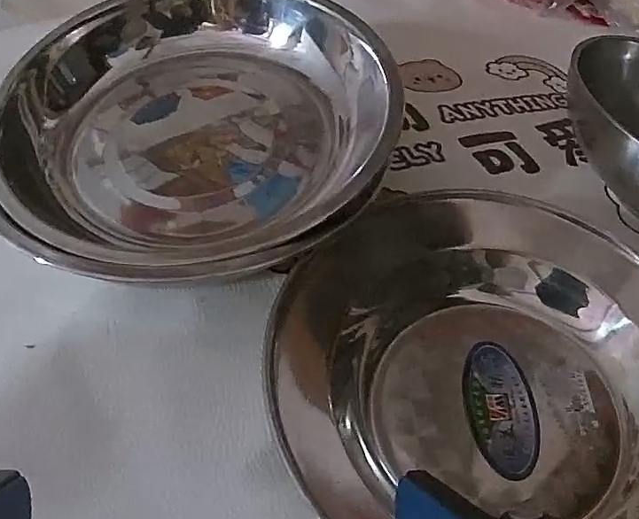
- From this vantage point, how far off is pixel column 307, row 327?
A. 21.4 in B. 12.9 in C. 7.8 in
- C
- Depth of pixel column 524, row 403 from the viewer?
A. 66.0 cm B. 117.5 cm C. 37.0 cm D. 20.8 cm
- D
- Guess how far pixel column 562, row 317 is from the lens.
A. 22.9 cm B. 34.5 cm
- A
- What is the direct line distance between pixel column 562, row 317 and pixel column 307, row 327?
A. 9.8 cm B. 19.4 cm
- A
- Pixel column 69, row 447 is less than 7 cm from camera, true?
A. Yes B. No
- B
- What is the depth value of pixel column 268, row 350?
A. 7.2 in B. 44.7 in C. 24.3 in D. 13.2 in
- A
